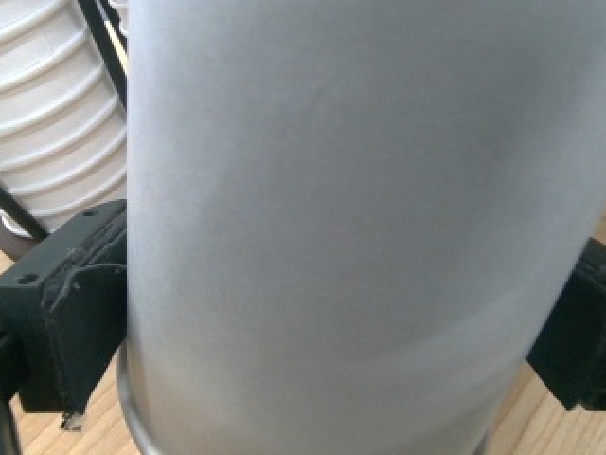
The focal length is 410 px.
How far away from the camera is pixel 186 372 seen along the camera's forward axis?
2.49 inches

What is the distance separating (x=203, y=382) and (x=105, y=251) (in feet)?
0.108

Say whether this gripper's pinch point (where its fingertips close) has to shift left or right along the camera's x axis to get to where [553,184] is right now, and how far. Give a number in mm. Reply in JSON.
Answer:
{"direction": "right", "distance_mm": 24}

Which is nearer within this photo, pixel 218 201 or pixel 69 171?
pixel 218 201

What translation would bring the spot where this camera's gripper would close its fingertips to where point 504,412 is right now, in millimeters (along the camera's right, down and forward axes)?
(59, 56, 20)

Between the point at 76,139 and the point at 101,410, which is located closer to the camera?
the point at 101,410

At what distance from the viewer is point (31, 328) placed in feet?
0.210

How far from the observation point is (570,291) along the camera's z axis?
0.069 metres

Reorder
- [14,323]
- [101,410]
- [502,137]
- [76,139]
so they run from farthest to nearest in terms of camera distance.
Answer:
[76,139] > [101,410] > [14,323] > [502,137]

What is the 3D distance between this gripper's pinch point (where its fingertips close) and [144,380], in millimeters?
57

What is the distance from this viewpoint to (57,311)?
0.065 metres

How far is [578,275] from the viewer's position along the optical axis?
66mm

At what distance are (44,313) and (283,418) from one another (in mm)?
41

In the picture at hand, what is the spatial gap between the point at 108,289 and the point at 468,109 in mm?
69

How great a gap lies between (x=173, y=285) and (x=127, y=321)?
1.02 inches

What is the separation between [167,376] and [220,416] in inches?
0.44

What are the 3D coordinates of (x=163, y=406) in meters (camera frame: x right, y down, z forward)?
(-0.025, 0.032, 0.071)

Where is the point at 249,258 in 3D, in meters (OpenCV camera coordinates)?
(-0.007, 0.004, 0.050)

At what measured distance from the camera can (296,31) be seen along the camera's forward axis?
39 mm

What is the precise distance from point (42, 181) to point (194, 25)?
16.6 cm

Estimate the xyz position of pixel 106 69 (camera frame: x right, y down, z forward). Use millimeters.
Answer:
(-87, -70, 178)

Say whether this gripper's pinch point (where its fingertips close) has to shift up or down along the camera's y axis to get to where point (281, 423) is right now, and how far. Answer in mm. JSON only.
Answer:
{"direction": "down", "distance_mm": 28}

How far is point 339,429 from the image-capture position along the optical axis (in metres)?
0.063

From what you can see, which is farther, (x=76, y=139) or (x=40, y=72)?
(x=76, y=139)

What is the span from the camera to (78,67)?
0.164 metres

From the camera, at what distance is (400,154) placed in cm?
4.2

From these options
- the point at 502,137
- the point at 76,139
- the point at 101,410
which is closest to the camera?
the point at 502,137
